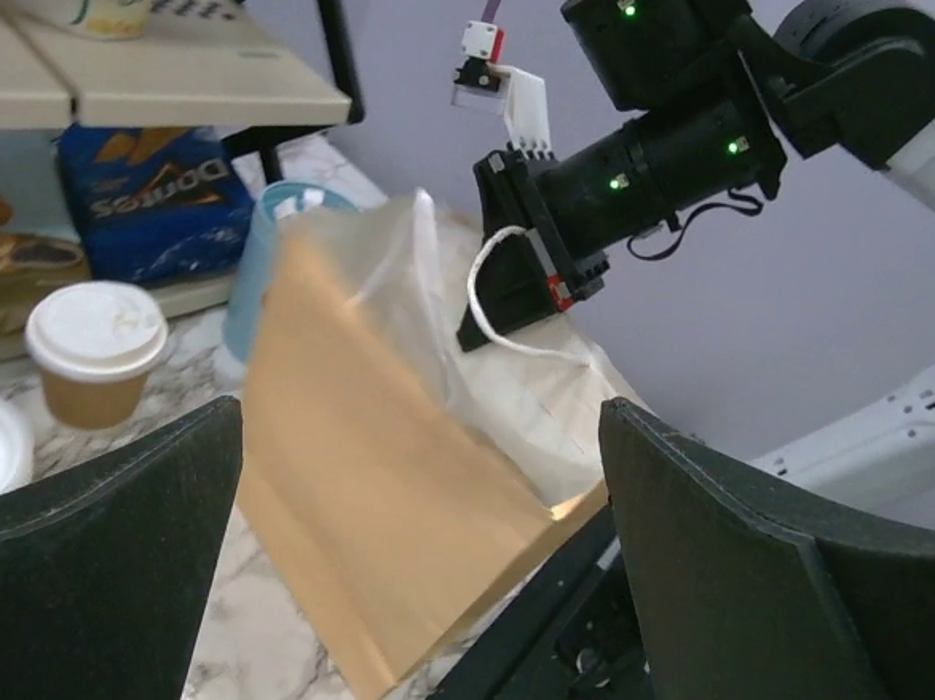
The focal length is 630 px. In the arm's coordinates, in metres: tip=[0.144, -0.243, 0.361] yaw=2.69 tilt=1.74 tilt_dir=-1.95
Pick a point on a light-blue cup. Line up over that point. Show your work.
Light-blue cup: at (256, 271)
Where the gripper would land: (303, 609)
Gap right in the image ~ -0.069 m
Gap up in the image ~ 0.350 m
Image right, in the arm's axes = (cos(yaw), sin(yaw)) = (cos(2.69), sin(2.69)) = (-0.900, 0.436)
Image up, in the arm's axes = (-sin(yaw), cos(yaw)) = (-0.436, -0.900)
Move = gap right * image right + gap up * image up = -0.069 * (-0.900, 0.436) + 0.350 * (-0.436, -0.900) = (-0.090, -0.345) m
New position = tip + move = (0.144, -0.243) + (-0.090, -0.345) = (0.054, -0.588) m
Length of the move = sqrt((-0.090)**2 + (-0.345)**2) = 0.357 m
Lined up to begin with (within 0.02 m)? 0.357 >= 0.02, so no
